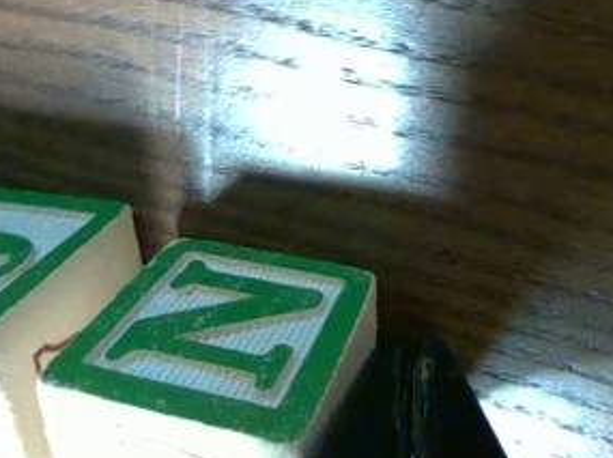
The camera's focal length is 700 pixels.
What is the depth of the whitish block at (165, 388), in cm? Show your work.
Real span ≈ 3.1 cm
Opposite edges: (41, 388), (345, 388)
Span in pixels = 345 - 41 = 304 px
Distance from the camera = focal length × real span / span in pixels = 700 × 3.1 / 304 = 7.1 cm
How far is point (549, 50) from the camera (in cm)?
7.3
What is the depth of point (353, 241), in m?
0.089
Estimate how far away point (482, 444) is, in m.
0.066
